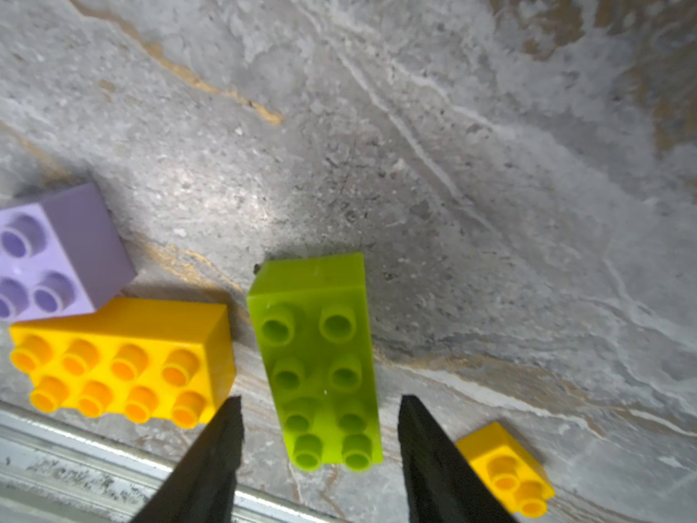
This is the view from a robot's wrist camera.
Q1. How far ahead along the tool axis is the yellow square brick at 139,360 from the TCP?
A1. The yellow square brick at 139,360 is 0.6 centimeters ahead.

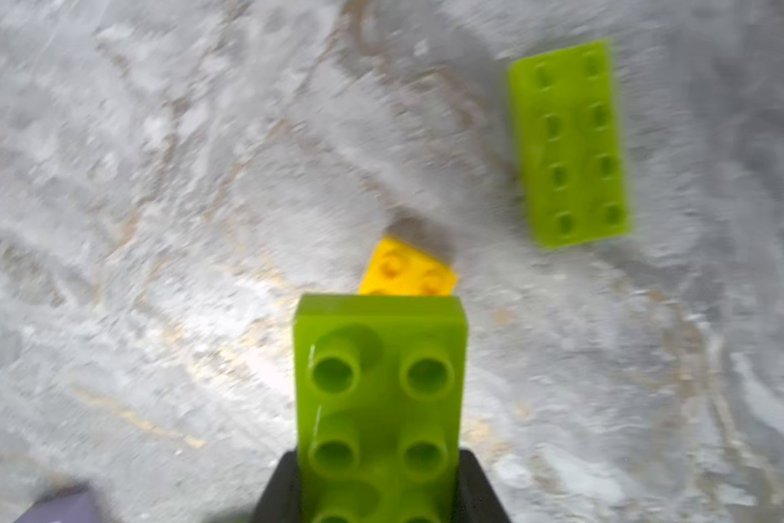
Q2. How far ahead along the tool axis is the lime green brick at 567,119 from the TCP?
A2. The lime green brick at 567,119 is 9.5 centimeters ahead.

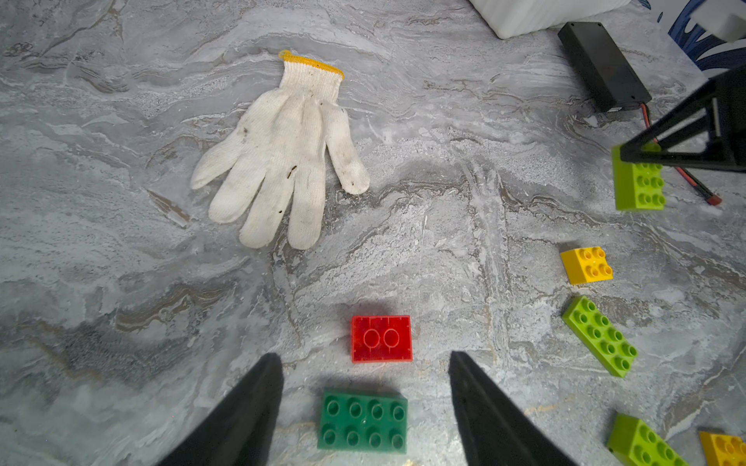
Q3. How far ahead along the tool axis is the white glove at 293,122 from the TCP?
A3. The white glove at 293,122 is 22.6 centimeters ahead.

